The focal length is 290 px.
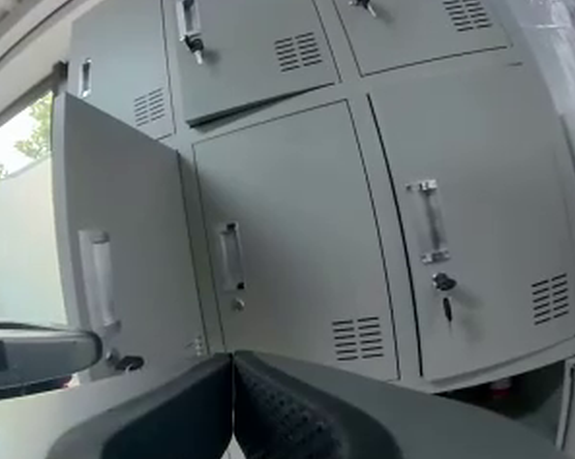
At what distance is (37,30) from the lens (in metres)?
1.087

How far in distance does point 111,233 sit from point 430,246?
0.401 metres

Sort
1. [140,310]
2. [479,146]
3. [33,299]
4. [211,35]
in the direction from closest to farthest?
[140,310] → [479,146] → [211,35] → [33,299]

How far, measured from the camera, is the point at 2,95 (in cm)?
136.1

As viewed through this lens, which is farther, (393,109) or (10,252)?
(10,252)

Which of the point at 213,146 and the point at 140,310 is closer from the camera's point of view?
the point at 140,310

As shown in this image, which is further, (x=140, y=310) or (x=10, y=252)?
(x=10, y=252)

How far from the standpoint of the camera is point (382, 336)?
16.11 inches

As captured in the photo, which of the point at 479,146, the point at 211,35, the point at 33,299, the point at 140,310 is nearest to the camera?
the point at 140,310

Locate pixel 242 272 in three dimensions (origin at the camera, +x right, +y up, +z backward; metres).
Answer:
(-0.068, -0.067, -0.447)

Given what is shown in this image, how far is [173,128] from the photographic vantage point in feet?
1.541

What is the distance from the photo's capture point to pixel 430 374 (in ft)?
1.258

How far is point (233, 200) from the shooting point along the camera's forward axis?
44.9 centimetres

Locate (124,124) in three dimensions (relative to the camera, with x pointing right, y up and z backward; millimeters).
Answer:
(-213, 138, -335)

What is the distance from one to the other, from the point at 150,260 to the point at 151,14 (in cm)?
52.3

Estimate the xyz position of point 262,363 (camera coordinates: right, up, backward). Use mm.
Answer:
(-8, -49, -103)

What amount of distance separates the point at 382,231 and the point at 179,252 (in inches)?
11.90

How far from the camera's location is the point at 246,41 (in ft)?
1.418

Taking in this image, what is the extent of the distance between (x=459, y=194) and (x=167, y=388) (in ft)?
1.371

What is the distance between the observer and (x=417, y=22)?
39.2 cm

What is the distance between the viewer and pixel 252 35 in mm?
432

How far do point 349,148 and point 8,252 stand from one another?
2.313 m

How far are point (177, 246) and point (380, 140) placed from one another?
344 millimetres
